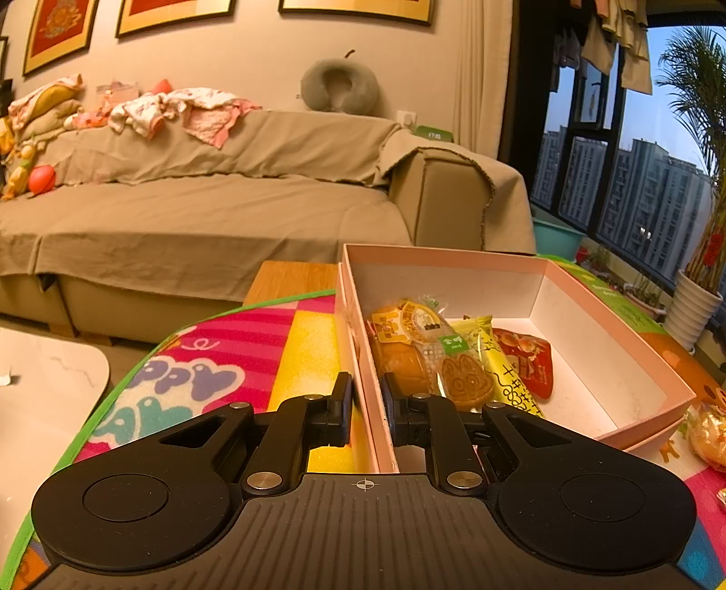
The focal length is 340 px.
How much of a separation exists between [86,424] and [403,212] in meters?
0.847

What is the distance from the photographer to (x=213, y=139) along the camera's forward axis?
1.145 m

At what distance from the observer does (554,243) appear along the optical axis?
1285 millimetres

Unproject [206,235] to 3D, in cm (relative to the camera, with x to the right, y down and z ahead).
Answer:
(-36.9, -14.1, 72.2)

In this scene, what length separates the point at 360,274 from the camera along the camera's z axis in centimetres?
26.4

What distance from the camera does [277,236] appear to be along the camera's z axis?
0.741 meters

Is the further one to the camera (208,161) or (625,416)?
(208,161)

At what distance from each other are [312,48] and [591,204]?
2598mm

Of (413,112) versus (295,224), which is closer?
(295,224)

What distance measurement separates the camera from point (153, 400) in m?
0.170

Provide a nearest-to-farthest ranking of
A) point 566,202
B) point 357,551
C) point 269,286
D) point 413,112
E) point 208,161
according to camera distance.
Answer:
point 357,551 < point 269,286 < point 208,161 < point 413,112 < point 566,202

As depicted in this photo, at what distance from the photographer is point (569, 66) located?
6.325ft

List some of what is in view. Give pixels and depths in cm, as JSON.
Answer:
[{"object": "rabbit-shaped biscuit", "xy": [463, 381], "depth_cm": 17.9}, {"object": "colourful play mat", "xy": [218, 363], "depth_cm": 21.0}, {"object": "draped sofa", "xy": [204, 199], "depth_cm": 84.4}, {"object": "yellow packet", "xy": [503, 372], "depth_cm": 19.6}, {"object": "red packet", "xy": [531, 363], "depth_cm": 22.7}, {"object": "pink box", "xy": [453, 263], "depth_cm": 27.3}]

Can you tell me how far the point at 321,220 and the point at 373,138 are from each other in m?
0.611

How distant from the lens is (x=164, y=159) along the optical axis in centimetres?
116.0

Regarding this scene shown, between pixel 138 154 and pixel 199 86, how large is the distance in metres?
0.435

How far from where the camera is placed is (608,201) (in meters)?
2.234

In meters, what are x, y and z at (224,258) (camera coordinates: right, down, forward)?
(-0.328, -0.089, 0.748)
